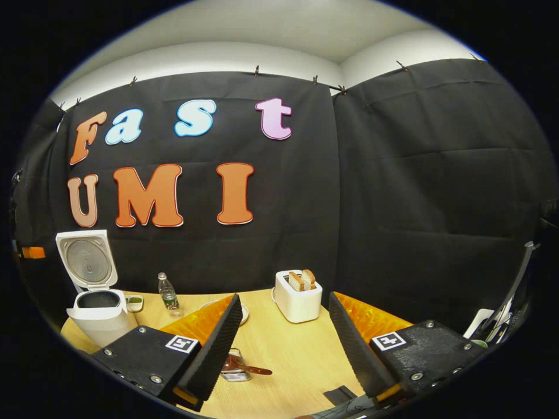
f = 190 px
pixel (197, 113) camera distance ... 28.0 in
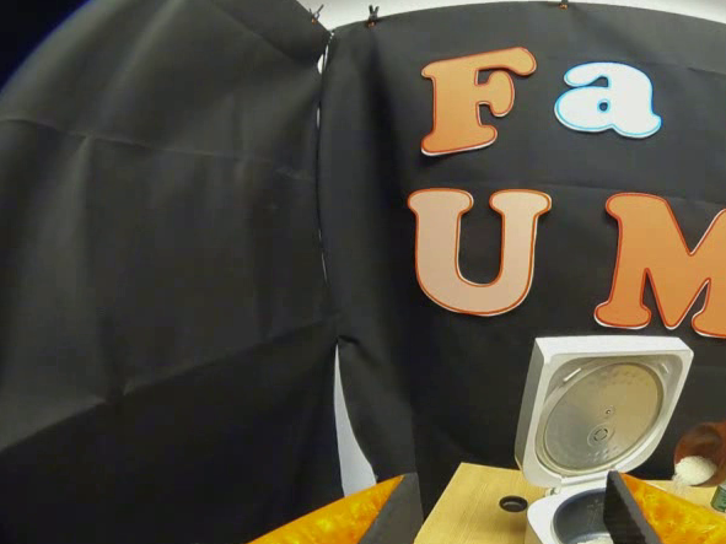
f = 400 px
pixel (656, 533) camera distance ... 2.5 in
